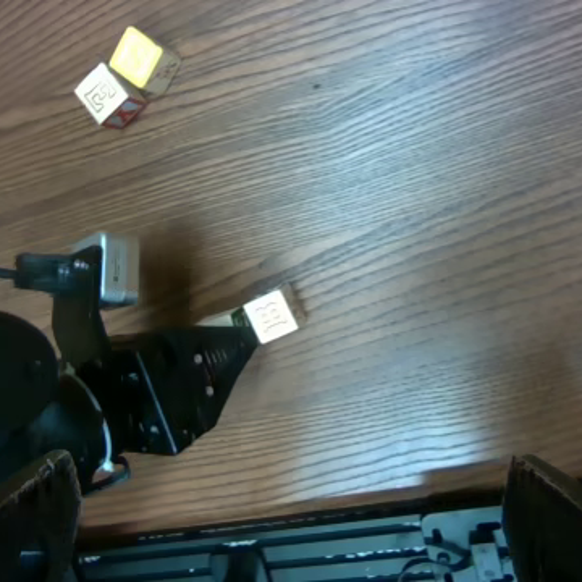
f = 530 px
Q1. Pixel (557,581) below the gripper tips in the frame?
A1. Yes.

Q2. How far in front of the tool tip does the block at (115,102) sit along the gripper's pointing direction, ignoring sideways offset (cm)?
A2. 30.3 centimeters.

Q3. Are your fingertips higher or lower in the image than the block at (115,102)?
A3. Lower.

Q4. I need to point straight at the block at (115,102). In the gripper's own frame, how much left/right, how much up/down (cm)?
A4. Left by 11.9 centimeters / up by 3.9 centimeters.

